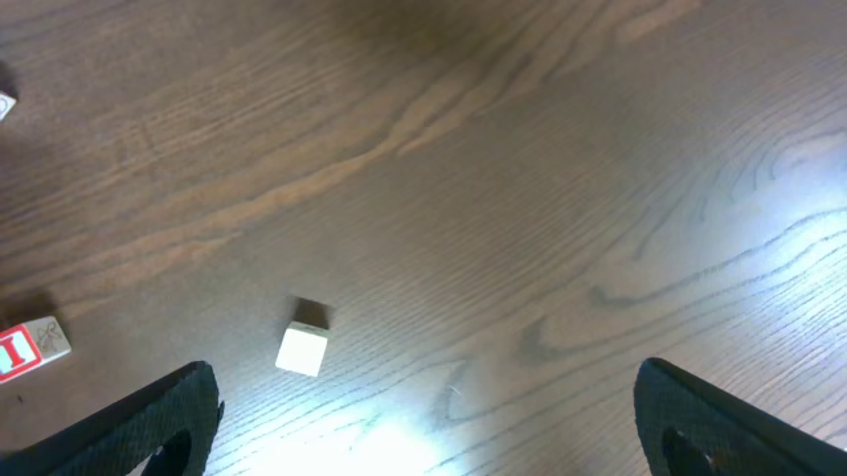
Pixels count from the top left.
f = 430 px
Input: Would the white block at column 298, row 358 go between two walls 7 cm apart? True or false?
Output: true
